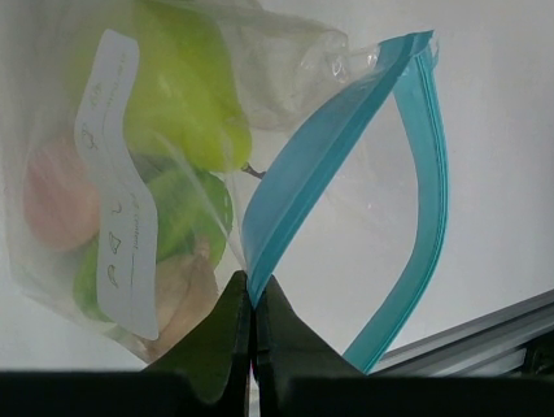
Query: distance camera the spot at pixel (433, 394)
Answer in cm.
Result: 3.4 centimetres
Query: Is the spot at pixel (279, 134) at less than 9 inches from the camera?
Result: no
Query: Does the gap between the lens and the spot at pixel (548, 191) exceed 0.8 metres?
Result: no
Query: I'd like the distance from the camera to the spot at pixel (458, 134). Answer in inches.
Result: 14.8 inches
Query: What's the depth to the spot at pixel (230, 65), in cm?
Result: 27.5 centimetres
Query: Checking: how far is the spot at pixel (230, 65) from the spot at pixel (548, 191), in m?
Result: 0.323 metres
